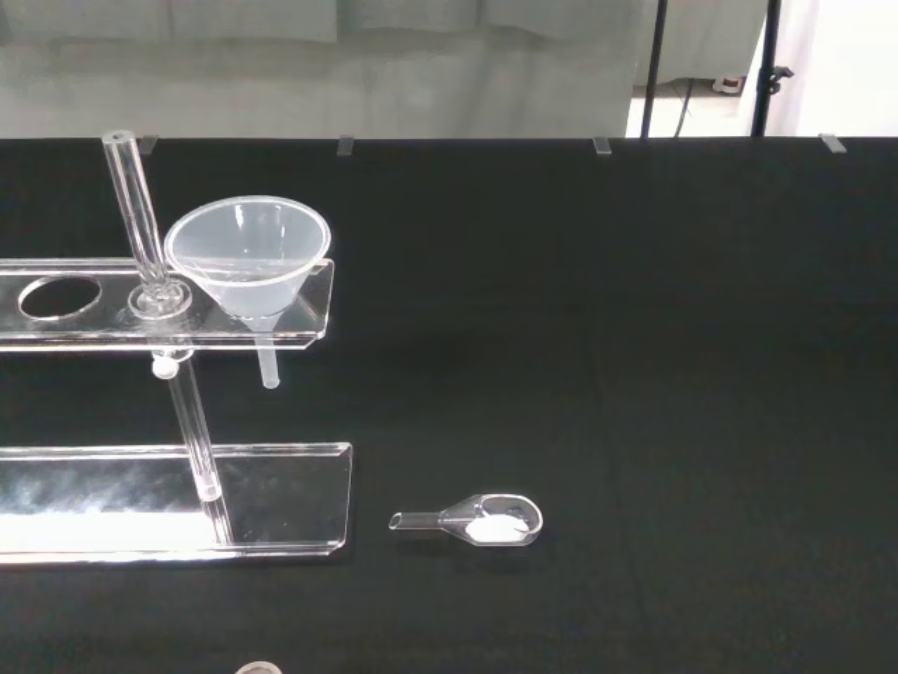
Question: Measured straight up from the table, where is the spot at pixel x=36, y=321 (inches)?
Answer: Around 7.4 inches.

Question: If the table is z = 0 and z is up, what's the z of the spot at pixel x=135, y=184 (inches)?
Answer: Around 10.1 inches.

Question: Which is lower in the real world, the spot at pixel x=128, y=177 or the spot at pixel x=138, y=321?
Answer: The spot at pixel x=138, y=321.

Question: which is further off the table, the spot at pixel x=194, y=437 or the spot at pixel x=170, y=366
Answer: The spot at pixel x=170, y=366.

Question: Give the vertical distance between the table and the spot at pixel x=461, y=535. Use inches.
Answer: Around 0.0 inches.

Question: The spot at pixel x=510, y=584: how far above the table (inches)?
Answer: Around 0.0 inches.

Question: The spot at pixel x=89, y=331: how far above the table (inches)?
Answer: Around 7.3 inches.

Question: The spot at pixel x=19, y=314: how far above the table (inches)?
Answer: Around 7.5 inches.

